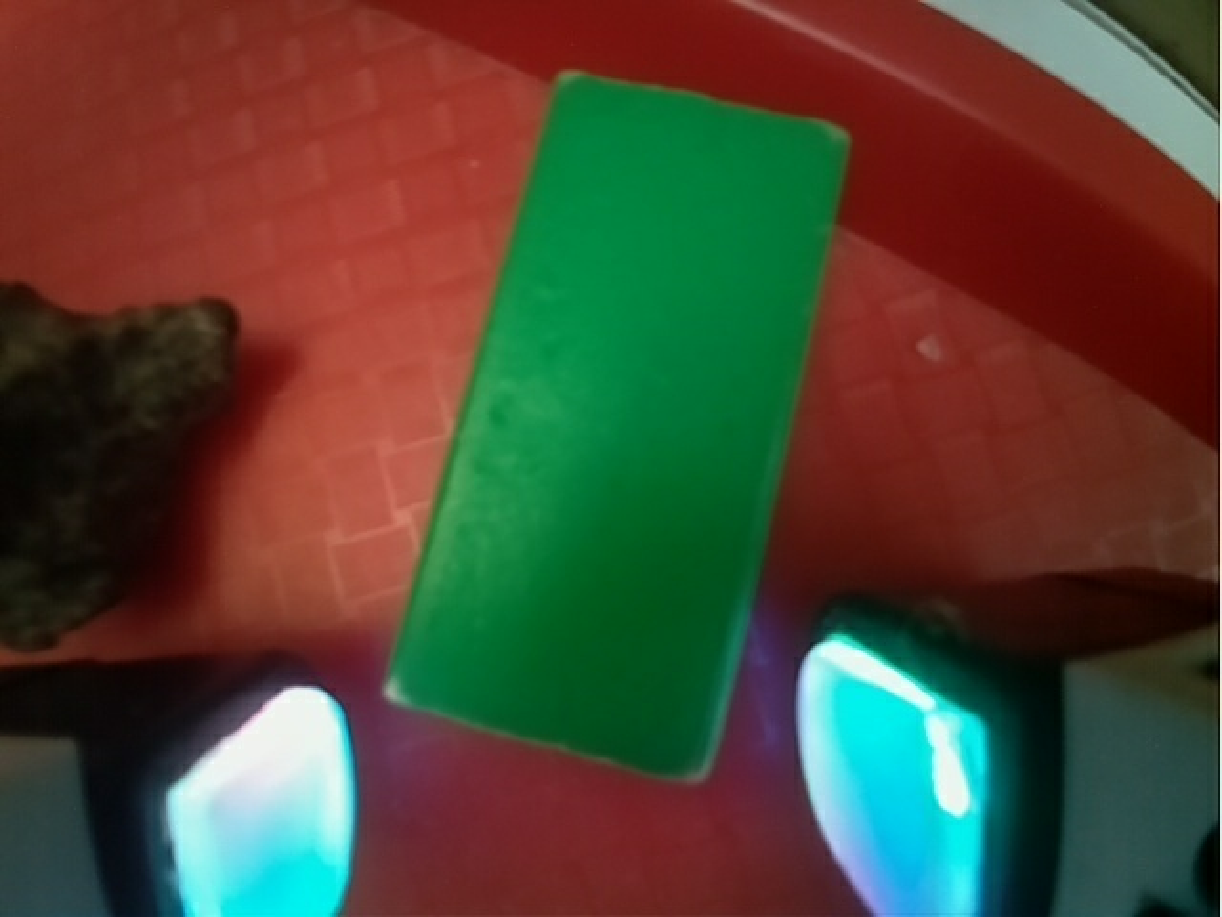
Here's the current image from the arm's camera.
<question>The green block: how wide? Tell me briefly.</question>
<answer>My estimate is 0.03 m.</answer>
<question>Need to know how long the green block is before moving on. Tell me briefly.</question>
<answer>About 0.06 m.</answer>
